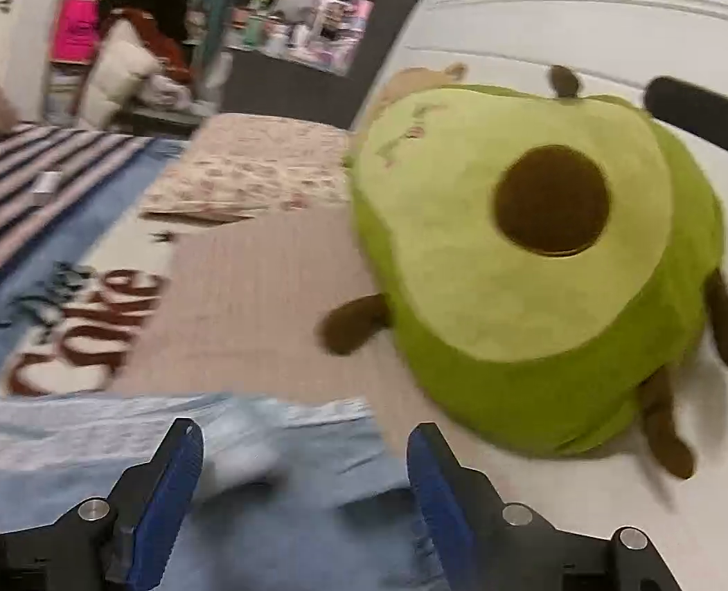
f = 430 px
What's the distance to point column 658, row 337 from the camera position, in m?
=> 0.230 meters
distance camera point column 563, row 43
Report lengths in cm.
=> 48.7 centimeters
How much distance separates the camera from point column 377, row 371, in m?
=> 0.304 meters
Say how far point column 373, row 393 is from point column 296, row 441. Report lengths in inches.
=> 3.4 inches
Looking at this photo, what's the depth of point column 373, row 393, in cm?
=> 28.4 centimeters
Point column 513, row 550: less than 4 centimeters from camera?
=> Nope
